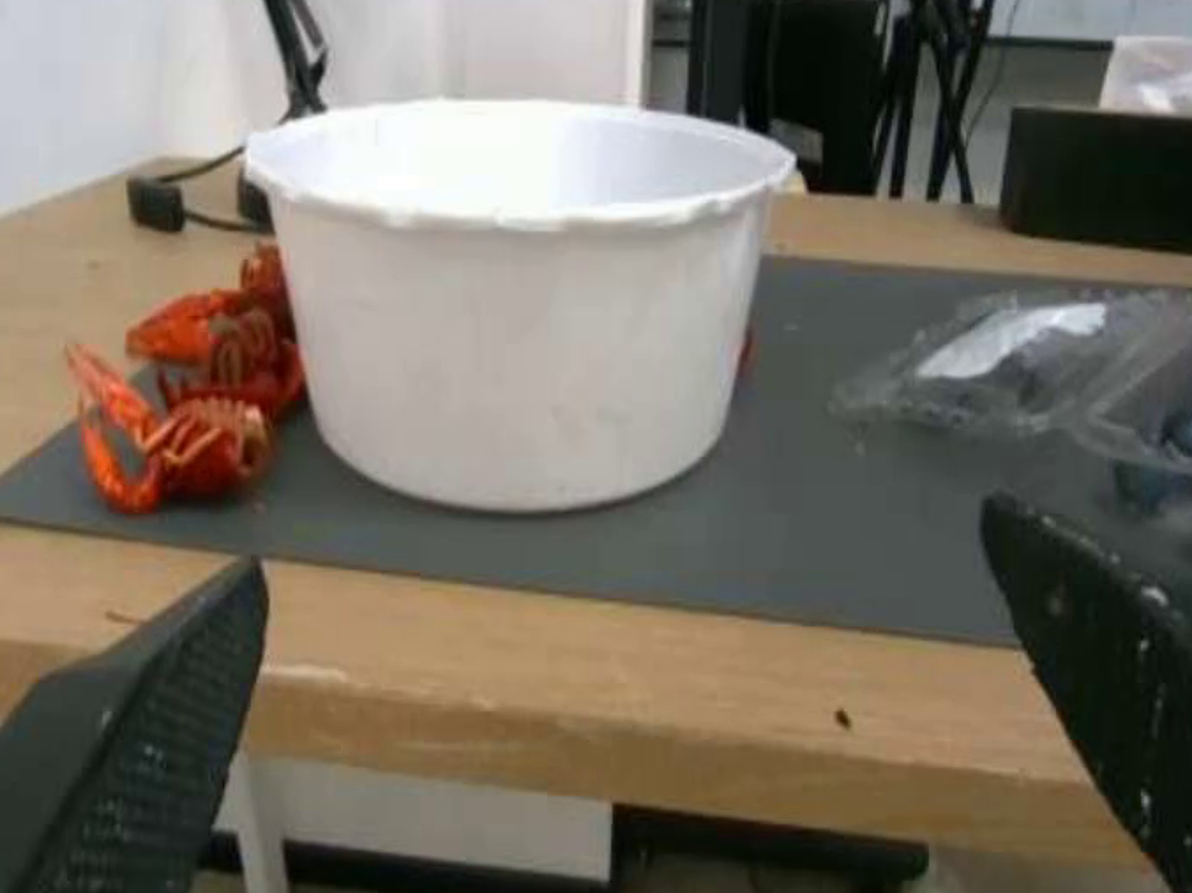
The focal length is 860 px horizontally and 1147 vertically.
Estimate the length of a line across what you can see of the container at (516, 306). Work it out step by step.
Actual span ≈ 17.0 cm
Edges: (294, 306), (747, 306)
Span in the image = 747 - 294 = 453 px
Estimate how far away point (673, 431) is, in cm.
32.7
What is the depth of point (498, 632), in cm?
26.5
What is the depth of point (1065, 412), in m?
0.354
